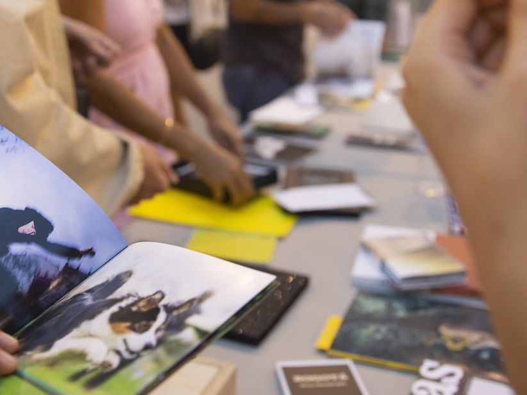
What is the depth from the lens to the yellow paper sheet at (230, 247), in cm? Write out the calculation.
Opposite edges: (188, 240), (273, 251)
True span parallel to the image plane ≈ 18.4 cm
Span in the image = √((273 − 188)² + (251 − 240)²) = 86 px
Focal length ≈ 690 px
Distance from the camera = focal length × true span / span in the image = 690 × 18.4 / 86 = 147.6 cm
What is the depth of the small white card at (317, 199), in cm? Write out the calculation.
Opposite edges: (273, 199), (370, 196)
True span parallel to the image plane ≈ 24.4 cm
Span in the image = √((370 − 273)² + (199 − 196)²) = 97 px
Distance from the camera = focal length × true span / span in the image = 690 × 24.4 / 97 = 173.6 cm
